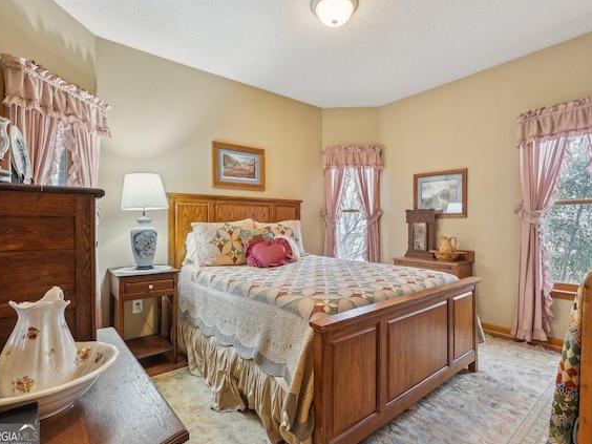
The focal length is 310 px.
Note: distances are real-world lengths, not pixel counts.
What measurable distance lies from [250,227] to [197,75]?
5.85 ft

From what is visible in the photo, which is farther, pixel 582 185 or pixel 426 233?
pixel 426 233

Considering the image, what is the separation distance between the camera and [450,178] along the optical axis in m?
3.68

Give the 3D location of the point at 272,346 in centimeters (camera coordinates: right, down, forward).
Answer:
(-13, 70, 174)

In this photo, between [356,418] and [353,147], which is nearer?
[356,418]

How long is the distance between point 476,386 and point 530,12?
116 inches

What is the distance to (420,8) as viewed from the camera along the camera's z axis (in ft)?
7.80

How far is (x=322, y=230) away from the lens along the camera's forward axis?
4.62 m

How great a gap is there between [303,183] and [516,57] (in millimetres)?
2777

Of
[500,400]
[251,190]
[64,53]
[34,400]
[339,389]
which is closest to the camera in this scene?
[34,400]

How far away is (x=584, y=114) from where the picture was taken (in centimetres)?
264

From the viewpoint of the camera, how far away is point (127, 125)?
3006mm

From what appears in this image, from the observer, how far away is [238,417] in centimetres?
197

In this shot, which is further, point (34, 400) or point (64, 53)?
point (64, 53)

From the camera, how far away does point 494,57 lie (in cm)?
310

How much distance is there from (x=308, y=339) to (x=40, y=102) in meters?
2.42

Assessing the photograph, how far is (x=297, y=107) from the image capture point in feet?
14.2

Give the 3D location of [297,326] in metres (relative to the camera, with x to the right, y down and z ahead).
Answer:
(0.01, 0.55, 1.62)

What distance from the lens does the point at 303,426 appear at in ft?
4.81

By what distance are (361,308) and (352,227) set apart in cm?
299

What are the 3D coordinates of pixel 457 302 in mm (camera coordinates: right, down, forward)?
(1206, 605, 2259)

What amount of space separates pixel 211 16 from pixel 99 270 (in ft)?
7.78

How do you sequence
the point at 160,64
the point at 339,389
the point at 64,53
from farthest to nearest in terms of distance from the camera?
the point at 160,64 > the point at 64,53 > the point at 339,389
